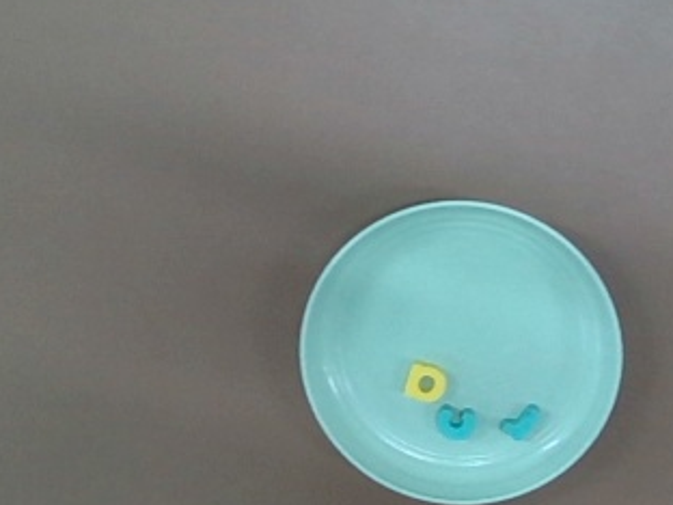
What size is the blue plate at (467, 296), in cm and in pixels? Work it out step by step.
Actual size ≈ 19.8 cm
Opposite edges: (300, 352), (622, 352)
Apparent size = 622 − 300 = 322 px
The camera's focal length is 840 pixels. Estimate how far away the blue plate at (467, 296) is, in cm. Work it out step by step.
Distance = focal length × actual size / apparent size = 840 × 19.8 / 322 = 51.7 cm
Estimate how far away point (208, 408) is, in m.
0.559
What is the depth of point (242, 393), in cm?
55.5
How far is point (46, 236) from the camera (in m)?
0.538
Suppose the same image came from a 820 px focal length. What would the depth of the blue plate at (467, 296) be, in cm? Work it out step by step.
Distance = focal length × actual size / apparent size = 820 × 19.8 / 322 = 50.4 cm
